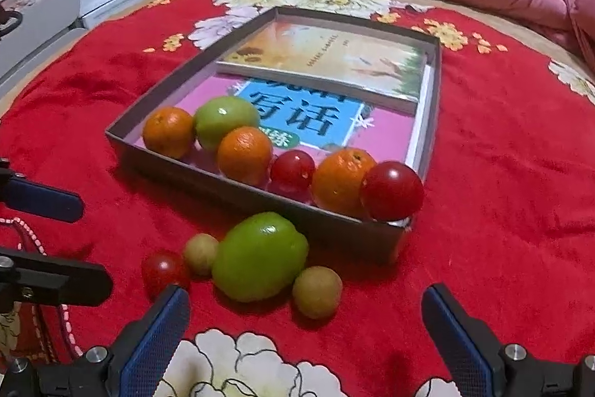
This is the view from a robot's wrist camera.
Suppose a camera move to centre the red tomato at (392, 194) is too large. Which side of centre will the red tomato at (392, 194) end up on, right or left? Left.
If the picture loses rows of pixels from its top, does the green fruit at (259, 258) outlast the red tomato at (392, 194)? Yes.
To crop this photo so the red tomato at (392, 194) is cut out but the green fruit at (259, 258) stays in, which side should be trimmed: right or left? Right.
